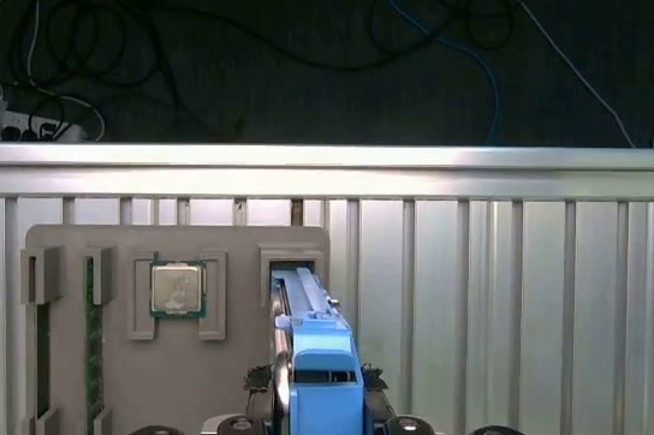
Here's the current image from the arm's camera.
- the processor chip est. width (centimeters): 3.4
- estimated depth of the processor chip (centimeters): 31.1
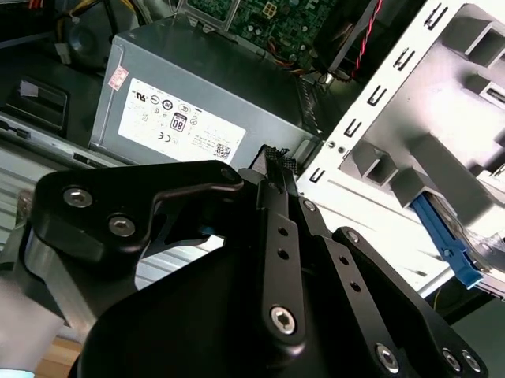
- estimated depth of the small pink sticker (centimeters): 18.8
